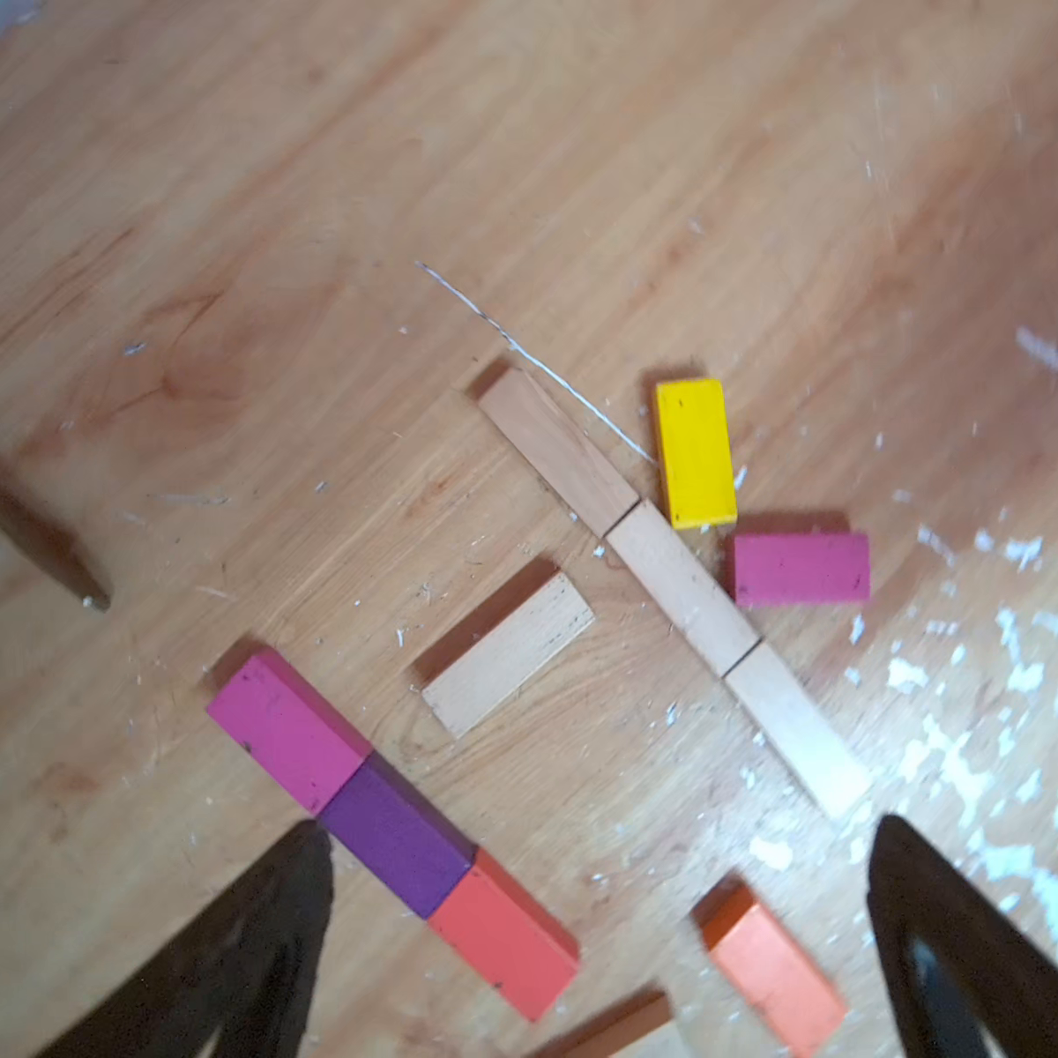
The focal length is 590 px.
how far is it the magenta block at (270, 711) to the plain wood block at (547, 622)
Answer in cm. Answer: about 11.5 cm
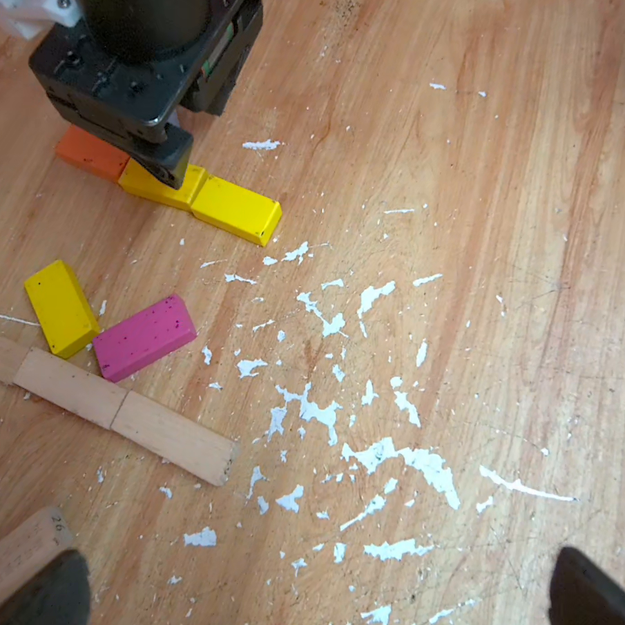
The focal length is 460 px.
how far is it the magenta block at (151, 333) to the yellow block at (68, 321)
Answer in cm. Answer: about 6.0 cm
